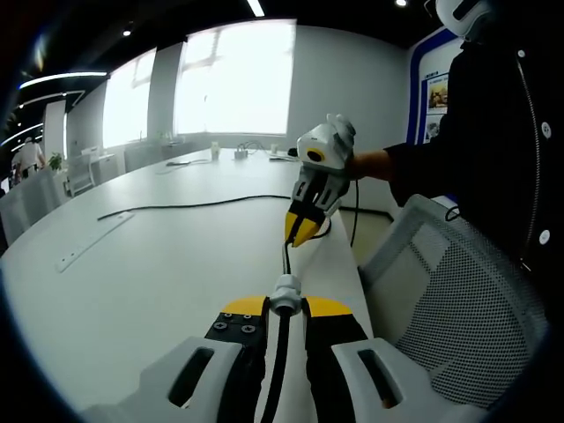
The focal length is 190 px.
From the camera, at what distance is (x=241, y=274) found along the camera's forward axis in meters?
0.280

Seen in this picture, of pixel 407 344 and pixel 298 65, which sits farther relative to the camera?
pixel 298 65

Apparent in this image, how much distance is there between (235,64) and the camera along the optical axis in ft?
6.159

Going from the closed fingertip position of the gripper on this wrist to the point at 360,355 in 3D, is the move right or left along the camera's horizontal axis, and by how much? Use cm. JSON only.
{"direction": "right", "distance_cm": 2.4}

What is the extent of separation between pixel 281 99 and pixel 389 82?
4.631 ft

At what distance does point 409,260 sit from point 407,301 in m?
0.065

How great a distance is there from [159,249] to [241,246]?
17.2 cm

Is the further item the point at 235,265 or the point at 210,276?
the point at 235,265

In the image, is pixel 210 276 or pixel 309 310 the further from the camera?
pixel 210 276

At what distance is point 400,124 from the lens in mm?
1822

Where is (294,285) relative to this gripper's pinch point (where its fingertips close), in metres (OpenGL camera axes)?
(0.004, 0.005, -0.014)

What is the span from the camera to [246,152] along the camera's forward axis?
1398 mm

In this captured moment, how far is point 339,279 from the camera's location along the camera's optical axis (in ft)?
0.929

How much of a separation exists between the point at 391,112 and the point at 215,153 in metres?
2.071

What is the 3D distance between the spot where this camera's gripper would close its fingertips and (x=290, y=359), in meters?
0.110

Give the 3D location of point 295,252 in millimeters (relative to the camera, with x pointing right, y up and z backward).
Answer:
(20, -74, -345)

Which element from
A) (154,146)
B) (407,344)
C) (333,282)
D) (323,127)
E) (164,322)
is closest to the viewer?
(407,344)

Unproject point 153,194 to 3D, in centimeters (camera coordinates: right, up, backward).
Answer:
(-48.5, 7.0, -56.5)

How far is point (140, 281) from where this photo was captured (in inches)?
8.68

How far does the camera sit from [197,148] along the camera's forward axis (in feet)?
7.964

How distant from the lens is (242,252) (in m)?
0.334

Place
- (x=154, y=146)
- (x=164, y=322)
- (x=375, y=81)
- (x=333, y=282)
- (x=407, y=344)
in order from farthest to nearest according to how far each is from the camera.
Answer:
1. (x=154, y=146)
2. (x=375, y=81)
3. (x=333, y=282)
4. (x=164, y=322)
5. (x=407, y=344)

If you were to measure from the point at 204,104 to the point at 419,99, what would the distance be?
277.5cm

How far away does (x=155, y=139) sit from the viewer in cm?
239.1

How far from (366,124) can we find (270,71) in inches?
54.39

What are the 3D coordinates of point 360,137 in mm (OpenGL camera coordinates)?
(930, 935, -2017)

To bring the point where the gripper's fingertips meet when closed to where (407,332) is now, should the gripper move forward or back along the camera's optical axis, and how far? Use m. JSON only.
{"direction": "forward", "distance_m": 0.043}
